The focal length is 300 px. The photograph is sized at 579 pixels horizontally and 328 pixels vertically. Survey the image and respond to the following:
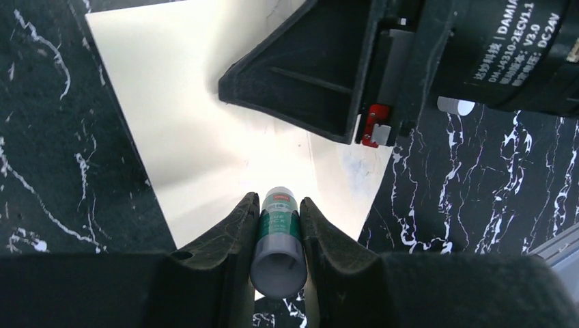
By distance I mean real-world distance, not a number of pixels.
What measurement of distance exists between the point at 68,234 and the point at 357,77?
0.184 meters

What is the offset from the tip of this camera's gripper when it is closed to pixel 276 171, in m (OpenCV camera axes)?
(-0.003, -0.014, 0.063)

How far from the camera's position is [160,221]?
0.635 ft

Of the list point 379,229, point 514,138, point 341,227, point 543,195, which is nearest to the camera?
point 341,227

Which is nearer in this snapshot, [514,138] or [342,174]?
[342,174]

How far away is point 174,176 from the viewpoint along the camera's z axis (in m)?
0.186

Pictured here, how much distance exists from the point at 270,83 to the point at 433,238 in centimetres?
27.2

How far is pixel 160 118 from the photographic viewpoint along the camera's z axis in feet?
0.559

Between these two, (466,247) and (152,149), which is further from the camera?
(466,247)

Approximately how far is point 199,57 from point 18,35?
8.2 cm

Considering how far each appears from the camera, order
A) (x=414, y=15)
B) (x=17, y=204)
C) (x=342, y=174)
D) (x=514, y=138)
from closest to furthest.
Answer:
(x=414, y=15) → (x=17, y=204) → (x=342, y=174) → (x=514, y=138)

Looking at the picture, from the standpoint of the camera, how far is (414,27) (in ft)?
0.354

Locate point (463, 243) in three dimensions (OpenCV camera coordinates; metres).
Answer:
(0.214, 0.092, 0.349)

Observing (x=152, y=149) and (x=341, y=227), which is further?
(x=341, y=227)

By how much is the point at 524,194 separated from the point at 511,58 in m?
0.352

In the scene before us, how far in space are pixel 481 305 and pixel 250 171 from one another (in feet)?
0.592

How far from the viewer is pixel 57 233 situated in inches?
6.76

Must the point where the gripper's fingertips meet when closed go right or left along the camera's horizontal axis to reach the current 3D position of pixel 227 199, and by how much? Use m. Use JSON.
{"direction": "left", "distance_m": 0.037}

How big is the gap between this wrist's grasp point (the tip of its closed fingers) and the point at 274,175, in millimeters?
65

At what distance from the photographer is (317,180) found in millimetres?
230

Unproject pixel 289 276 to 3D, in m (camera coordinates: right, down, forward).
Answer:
(0.002, 0.038, 0.102)

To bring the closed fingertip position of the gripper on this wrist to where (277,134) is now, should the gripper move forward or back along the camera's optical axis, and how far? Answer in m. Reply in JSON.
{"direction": "forward", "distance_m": 0.054}

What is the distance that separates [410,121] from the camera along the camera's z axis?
0.380 ft

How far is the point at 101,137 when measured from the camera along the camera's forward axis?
164 millimetres

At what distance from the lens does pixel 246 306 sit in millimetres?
96

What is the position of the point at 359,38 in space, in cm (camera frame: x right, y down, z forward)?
(3.2, -5.4, 12.3)

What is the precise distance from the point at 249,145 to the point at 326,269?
0.143m
